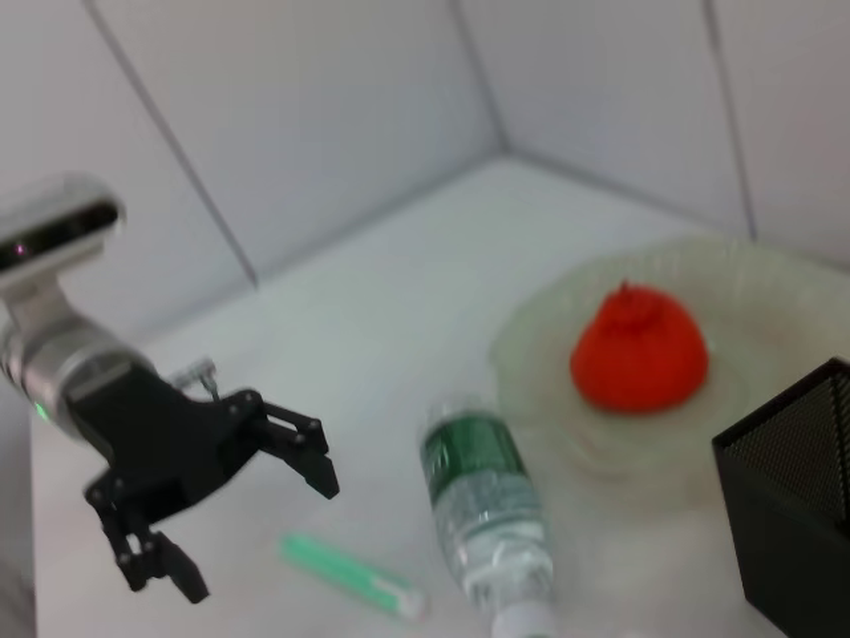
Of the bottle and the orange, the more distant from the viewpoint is the orange.
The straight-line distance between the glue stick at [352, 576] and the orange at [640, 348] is 8.7 inches.
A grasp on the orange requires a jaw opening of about 3.1 inches.
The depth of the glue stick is 18.6 inches.
